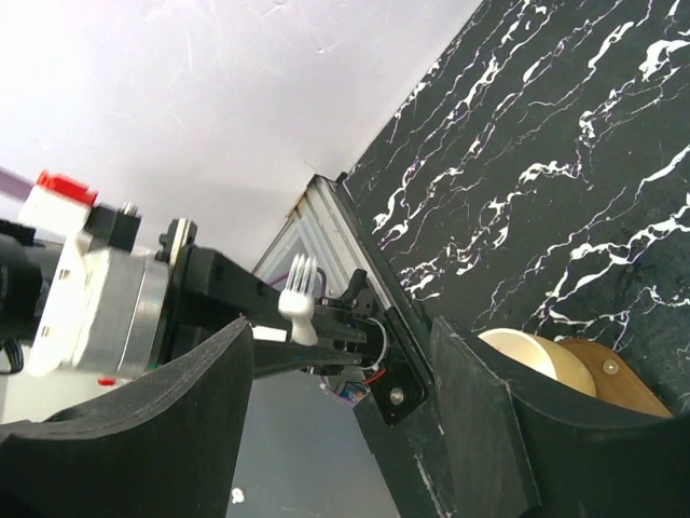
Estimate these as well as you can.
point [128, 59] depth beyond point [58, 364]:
41.5 centimetres
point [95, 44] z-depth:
54.7 centimetres
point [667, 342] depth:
37.1 centimetres
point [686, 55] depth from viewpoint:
41.1 centimetres
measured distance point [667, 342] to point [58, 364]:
41.8 centimetres
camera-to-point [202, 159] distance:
69.8 centimetres
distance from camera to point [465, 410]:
10.7 centimetres
